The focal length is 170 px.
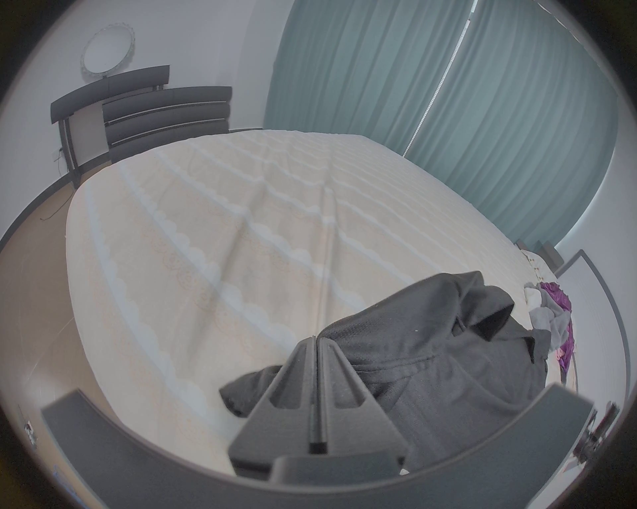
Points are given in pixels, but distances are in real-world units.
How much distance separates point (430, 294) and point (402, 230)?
137mm

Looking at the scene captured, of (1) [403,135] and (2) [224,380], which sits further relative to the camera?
(1) [403,135]

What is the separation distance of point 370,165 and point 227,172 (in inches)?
17.35

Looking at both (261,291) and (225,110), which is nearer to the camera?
(261,291)

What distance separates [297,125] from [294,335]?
2022mm

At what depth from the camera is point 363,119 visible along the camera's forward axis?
3.973 feet

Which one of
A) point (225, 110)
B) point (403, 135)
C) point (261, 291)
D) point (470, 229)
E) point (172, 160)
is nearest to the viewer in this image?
point (261, 291)

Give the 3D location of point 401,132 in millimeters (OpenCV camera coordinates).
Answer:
(677, -986, 1120)

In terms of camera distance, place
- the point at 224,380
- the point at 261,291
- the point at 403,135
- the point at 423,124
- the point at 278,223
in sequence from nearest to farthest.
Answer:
the point at 224,380 < the point at 261,291 < the point at 278,223 < the point at 423,124 < the point at 403,135

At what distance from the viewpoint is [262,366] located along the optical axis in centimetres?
10.7

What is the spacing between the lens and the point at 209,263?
0.14 metres

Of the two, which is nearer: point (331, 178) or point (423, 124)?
point (331, 178)

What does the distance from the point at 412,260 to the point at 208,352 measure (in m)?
0.27

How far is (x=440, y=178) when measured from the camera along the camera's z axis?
1.15 m

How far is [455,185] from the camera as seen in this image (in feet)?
3.66

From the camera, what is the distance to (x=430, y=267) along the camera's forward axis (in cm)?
24.4

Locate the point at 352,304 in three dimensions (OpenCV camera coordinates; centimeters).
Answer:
(3.4, 4.9, 16.2)

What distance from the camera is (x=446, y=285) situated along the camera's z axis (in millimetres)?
197

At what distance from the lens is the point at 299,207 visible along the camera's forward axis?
235 mm

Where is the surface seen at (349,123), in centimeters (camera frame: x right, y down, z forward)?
(28.1, -116.6, 129.2)

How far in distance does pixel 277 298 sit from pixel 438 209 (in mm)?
547

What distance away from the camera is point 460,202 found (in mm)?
730

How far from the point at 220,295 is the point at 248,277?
0.03 m
